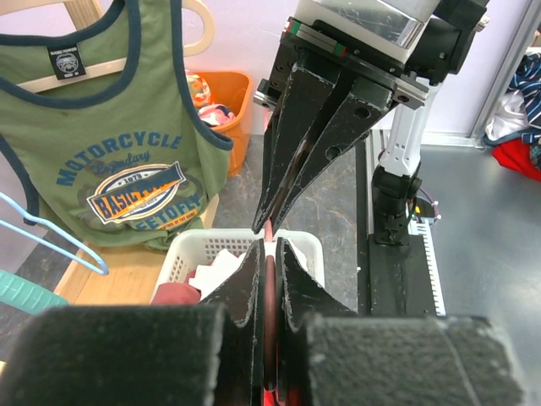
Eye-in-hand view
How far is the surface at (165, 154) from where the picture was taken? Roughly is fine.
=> 61 cm.
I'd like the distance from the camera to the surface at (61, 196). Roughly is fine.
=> 57 cm.
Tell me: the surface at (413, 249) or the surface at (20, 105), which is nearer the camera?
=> The surface at (20, 105).
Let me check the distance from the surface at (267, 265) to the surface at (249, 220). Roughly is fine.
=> 65 cm.
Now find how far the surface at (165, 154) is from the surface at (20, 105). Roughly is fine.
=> 22 cm.
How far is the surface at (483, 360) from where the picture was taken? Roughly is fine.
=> 3 cm.
